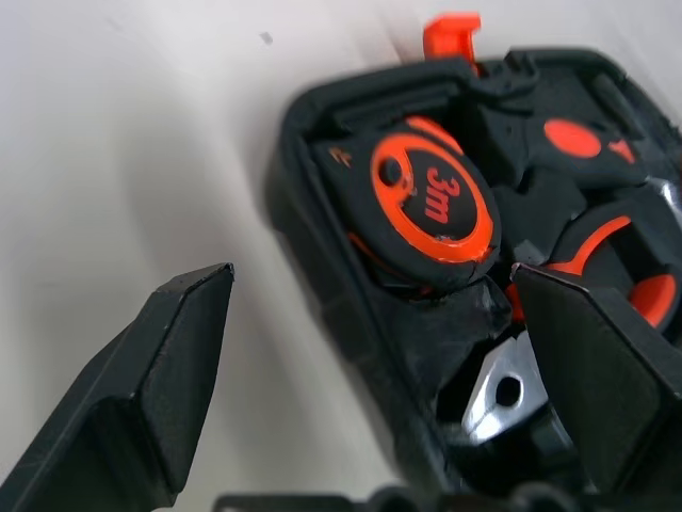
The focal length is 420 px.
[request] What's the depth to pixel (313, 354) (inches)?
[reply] ~5.0 in
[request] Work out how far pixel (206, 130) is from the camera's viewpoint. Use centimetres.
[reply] ~13.9 cm
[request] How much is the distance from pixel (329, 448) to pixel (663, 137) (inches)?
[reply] ~8.3 in
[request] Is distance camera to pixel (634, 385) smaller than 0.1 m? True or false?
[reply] true
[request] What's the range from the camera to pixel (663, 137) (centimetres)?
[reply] ~20.2 cm
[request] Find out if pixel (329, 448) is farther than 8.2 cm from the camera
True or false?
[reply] true
